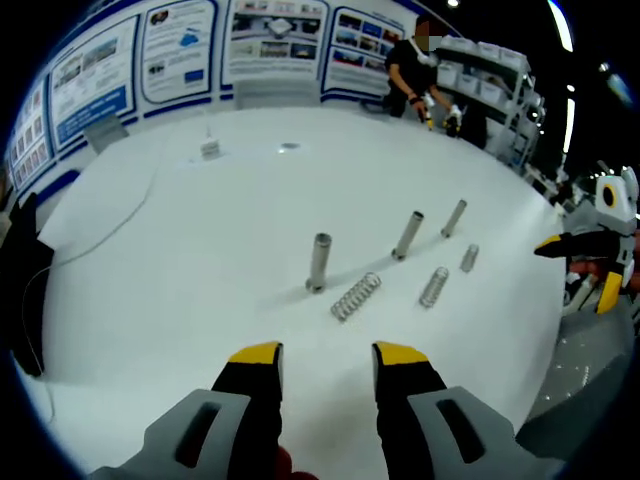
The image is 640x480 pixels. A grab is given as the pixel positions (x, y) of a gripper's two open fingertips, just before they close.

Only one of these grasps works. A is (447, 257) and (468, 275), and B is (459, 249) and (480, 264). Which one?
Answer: B

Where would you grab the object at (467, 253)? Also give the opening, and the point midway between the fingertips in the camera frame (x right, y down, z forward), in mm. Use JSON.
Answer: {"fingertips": [[457, 251], [479, 267]], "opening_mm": 39, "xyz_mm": [192, 19, 234]}

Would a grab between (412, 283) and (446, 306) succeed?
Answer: Yes

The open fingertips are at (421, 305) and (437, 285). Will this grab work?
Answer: No

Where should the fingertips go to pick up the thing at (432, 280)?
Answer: [[420, 281], [444, 300]]

